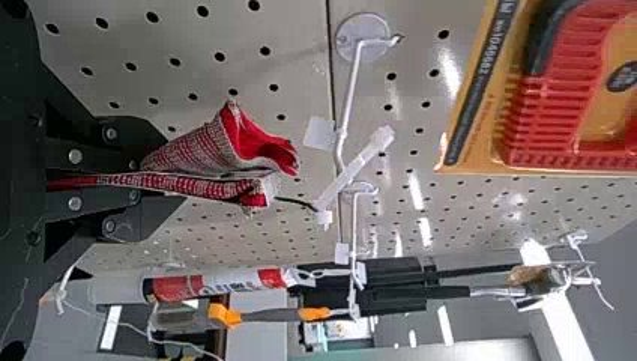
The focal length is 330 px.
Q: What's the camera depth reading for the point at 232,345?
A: 1.130 m
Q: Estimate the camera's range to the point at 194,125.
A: 0.252 m
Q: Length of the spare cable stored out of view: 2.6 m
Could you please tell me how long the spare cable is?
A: The spare cable is 2.6 m long.
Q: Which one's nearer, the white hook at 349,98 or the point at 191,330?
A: the white hook at 349,98
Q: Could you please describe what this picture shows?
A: A dark gripper holds a piece of red and white fabric near a perforated board with metal hooks, with a packaged red item and several tools hanging nearby.
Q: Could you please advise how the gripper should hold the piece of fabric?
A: Pinch it gently but firmly.
